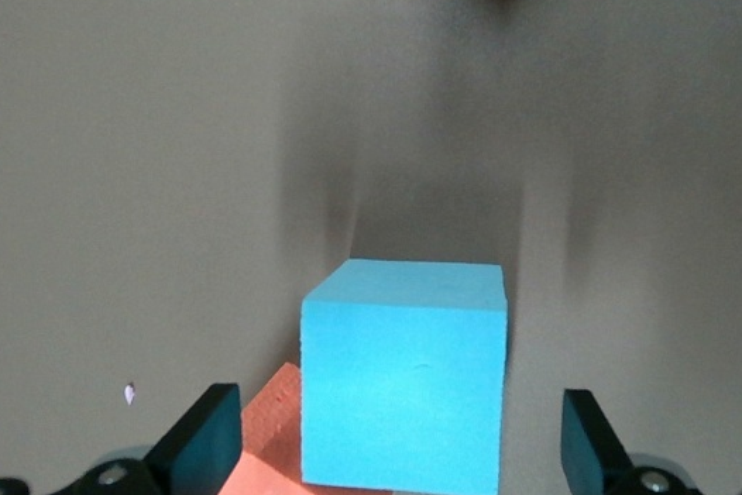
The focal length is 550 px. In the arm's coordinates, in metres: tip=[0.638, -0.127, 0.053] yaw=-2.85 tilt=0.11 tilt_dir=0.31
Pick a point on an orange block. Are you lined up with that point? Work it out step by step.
Orange block: pixel (284, 488)
Going straight down, the gripper lands at: (401, 417)
Gap right in the picture ≈ -0.039 m
Gap up in the picture ≈ -0.027 m
Picture right, in the arm's axes = (cos(yaw), sin(yaw)) = (cos(-2.85), sin(-2.85)) = (-0.958, -0.287)
Picture up, in the arm's axes = (-sin(yaw), cos(yaw)) = (0.287, -0.958)
Move = gap right × picture right + gap up × picture up = -0.039 × (-0.958, -0.287) + (-0.027) × (0.287, -0.958) = (0.030, 0.037) m
Target = tip + move = (0.638, -0.127) + (0.030, 0.037) = (0.668, -0.090) m
Distance to move = √(0.030² + 0.037²) = 0.048 m
Lined up (within 0.02 m)? 0.048 ≥ 0.02, so no
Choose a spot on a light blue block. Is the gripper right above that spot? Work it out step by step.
Light blue block: pixel (404, 395)
Going straight down, the gripper lands at: (401, 417)
Gap right in the picture ≈ 0.001 m
Gap up in the picture ≈ 0.006 m
Picture right, in the arm's axes = (cos(yaw), sin(yaw)) = (cos(-2.85), sin(-2.85)) = (-0.958, -0.287)
Picture up, in the arm's axes = (-sin(yaw), cos(yaw)) = (0.287, -0.958)
Move = gap right × picture right + gap up × picture up = 0.001 × (-0.958, -0.287) + 0.006 × (0.287, -0.958) = (0.001, -0.006) m
Target = tip + move = (0.638, -0.127) + (0.001, -0.006) = (0.639, -0.133) m
Distance to move = √(0.001² + (-0.006)²) = 0.006 m
Lined up (within 0.02 m)? 0.006 < 0.02, so yes
